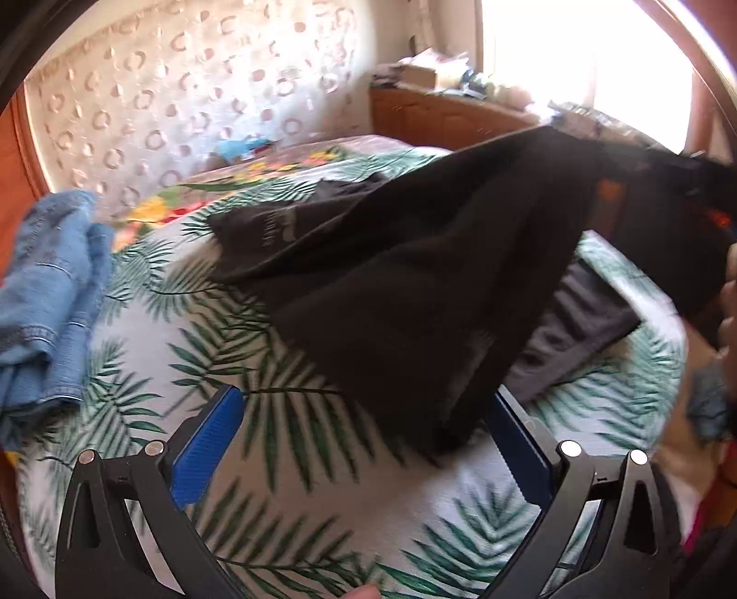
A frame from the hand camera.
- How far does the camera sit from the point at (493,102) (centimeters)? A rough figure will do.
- About 113cm.
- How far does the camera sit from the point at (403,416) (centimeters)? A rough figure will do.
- About 13cm.
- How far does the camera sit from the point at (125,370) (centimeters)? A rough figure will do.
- About 15cm.
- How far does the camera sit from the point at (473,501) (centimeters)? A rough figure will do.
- About 10cm.
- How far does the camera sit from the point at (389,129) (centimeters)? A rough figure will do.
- About 169cm.
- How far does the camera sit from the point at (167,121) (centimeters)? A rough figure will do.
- About 114cm.
